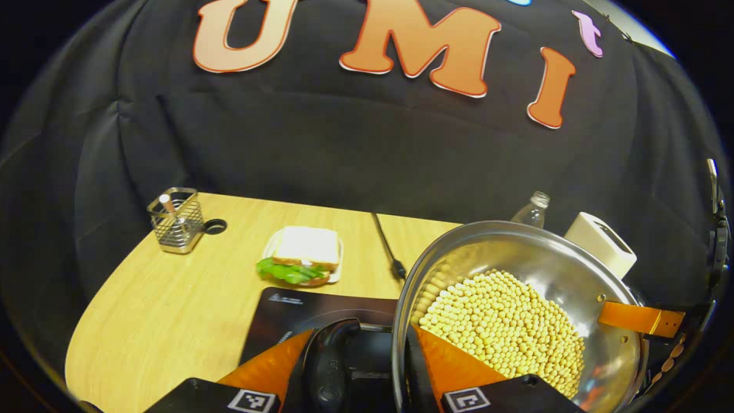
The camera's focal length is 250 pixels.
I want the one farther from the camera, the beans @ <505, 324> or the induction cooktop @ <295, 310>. The induction cooktop
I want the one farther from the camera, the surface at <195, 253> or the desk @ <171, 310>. The surface at <195, 253>
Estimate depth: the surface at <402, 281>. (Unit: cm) 41.9 cm
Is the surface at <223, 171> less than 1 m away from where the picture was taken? Yes
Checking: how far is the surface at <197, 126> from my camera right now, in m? 0.556 m
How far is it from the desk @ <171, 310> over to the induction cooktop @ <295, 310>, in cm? 20.3 cm
